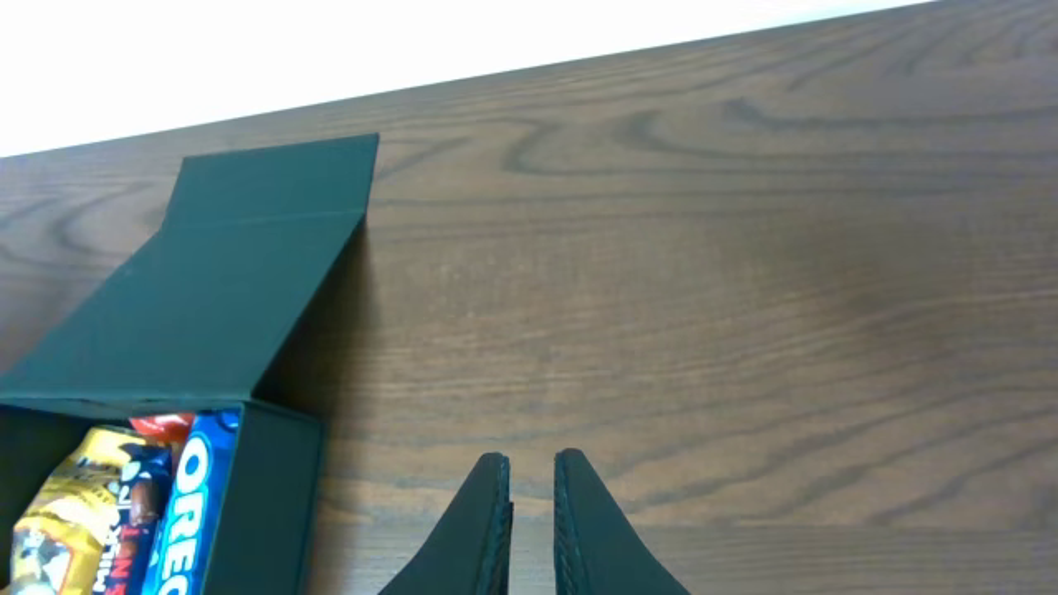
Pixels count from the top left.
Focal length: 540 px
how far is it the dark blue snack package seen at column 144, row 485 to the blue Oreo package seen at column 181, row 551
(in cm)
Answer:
5.5
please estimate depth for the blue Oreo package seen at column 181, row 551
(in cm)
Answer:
27.6
